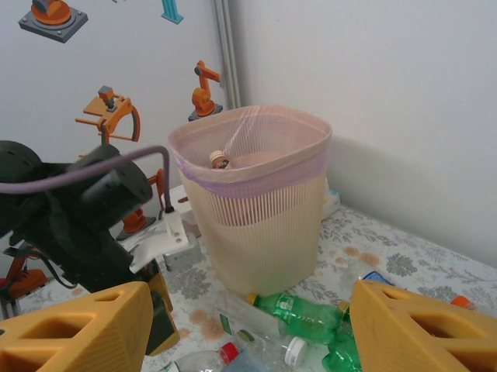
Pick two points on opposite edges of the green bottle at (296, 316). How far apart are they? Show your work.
Physical size ≈ 14.3 cm
Edge pixels: (253, 305), (338, 327)
Size in pixels = √((338 - 253)² + (327 - 305)²) = 88 px
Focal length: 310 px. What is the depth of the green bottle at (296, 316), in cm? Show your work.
Depth = focal length · physical size / size in pixels = 310 · 14.3 / 88 = 50.4 cm
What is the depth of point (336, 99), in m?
0.741
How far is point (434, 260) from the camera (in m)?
0.613
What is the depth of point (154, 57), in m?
0.760
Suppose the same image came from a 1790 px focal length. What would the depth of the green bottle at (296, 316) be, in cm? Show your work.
Depth = focal length · physical size / size in pixels = 1790 · 14.3 / 88 = 290.9 cm
